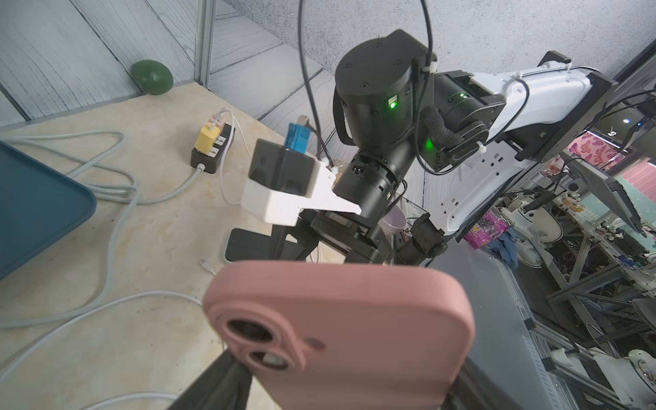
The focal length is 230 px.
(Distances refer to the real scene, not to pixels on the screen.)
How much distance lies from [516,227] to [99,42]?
5.223 feet

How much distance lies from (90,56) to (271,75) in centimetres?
38.6

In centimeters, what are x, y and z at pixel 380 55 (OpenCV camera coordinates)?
(3.0, -10.4, 15.6)

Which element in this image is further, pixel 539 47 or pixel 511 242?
pixel 511 242

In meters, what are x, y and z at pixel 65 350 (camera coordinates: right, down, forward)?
(-0.280, 0.128, 0.237)

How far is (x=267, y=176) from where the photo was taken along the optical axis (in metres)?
0.132

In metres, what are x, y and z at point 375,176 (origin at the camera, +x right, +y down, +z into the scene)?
(0.036, -0.035, 0.211)

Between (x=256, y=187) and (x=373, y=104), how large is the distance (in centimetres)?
9.4

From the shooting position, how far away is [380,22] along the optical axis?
0.584 meters

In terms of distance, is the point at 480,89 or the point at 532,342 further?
the point at 532,342

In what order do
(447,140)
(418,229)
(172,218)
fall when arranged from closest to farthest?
(447,140) < (172,218) < (418,229)

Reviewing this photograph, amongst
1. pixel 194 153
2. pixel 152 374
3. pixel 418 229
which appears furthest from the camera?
pixel 418 229

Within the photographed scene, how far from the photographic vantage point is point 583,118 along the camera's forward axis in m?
0.315

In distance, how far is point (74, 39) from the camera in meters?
0.391

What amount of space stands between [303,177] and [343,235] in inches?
2.85

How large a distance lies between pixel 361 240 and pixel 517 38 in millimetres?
693

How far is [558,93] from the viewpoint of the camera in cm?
28.8

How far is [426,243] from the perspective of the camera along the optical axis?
511 mm

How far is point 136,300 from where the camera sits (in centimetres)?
28.9

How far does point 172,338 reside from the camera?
283 mm

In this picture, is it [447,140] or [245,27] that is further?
[245,27]

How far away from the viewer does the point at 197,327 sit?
0.302m

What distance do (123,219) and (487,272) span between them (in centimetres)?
94.6
